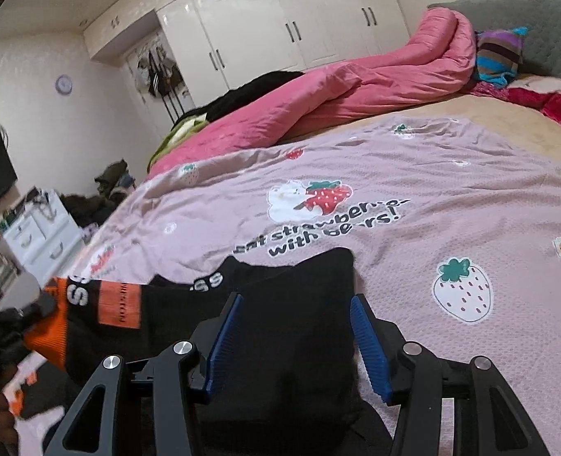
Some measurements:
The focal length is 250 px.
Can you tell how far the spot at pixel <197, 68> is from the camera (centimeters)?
210.1 centimeters
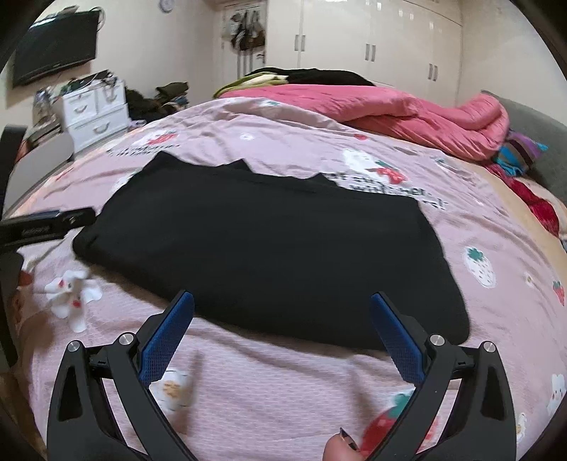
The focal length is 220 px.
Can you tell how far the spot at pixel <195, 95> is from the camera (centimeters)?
237.0 centimeters
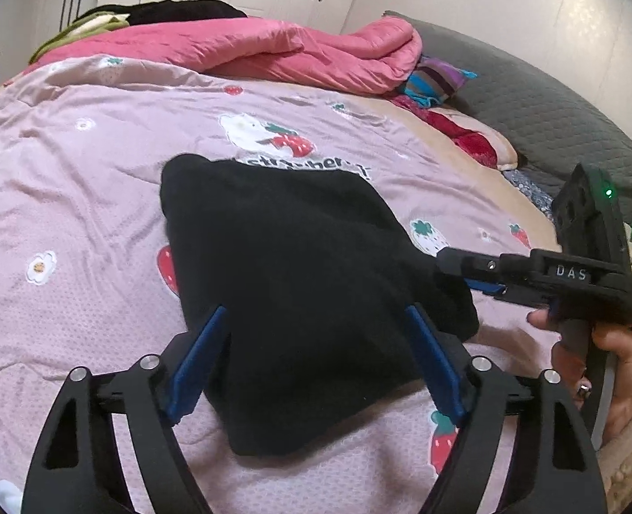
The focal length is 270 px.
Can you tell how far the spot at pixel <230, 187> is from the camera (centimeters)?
20.2 centimeters
